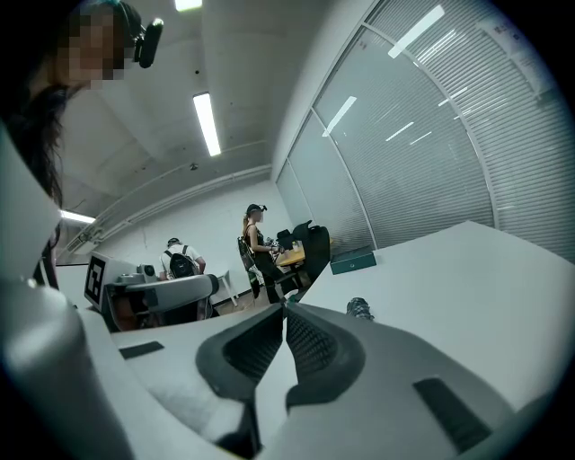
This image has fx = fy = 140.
Operator: How far from the camera would you say the spot at <241, 175> is?
Robot: The camera is 2.78 m from the spot at <241, 175>.
Operator: I'm trying to tell which is farther from the camera, the spot at <202, 123> or the umbrella @ <359, 309>.
Robot: The spot at <202, 123> is further away.
Operator: Work out how far the spot at <339, 163> is from the umbrella @ <359, 309>.
Robot: Roughly 1.46 m.
Operator: Which is the more distant of the spot at <300, 212> and the spot at <339, 163>?
Robot: My answer is the spot at <300, 212>.
Operator: Depth-wise, the spot at <204, 154> or the spot at <287, 258>: which comes first?
Robot: The spot at <287, 258>, by the look of it.
Operator: camera to the spot at <352, 181> distance pls
Robot: It's 1.28 m away.
